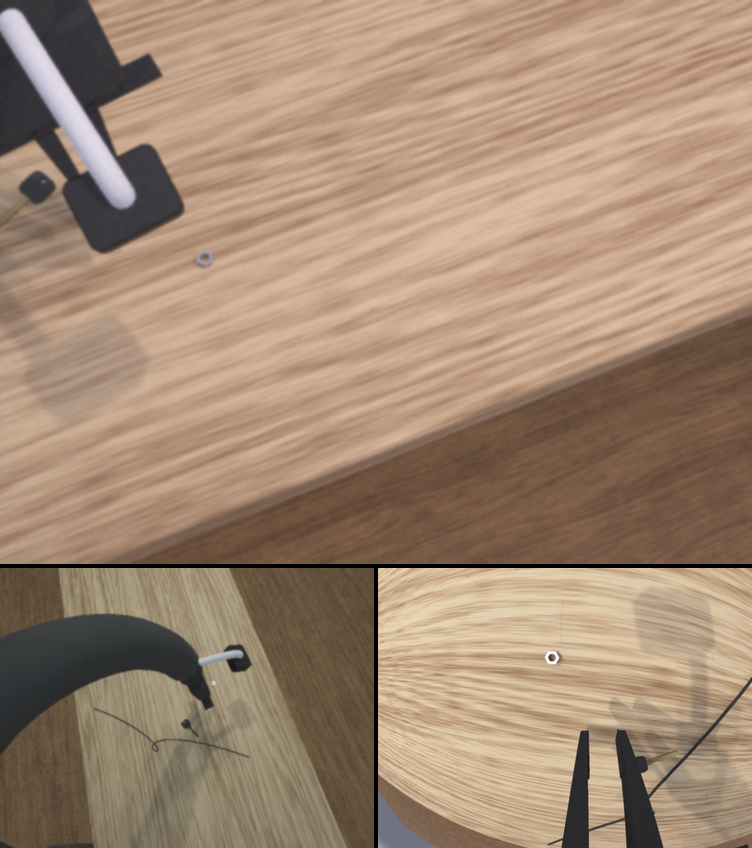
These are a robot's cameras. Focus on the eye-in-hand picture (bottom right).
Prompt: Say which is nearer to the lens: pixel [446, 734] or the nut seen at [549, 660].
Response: nut seen at [549, 660]

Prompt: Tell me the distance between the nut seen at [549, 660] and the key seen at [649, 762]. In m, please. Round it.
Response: 0.13

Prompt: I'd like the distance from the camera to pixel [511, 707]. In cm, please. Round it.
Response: 16

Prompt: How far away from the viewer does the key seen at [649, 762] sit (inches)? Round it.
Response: 6

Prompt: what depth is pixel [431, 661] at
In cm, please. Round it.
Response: 16

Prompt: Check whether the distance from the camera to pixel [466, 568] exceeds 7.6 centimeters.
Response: Yes.

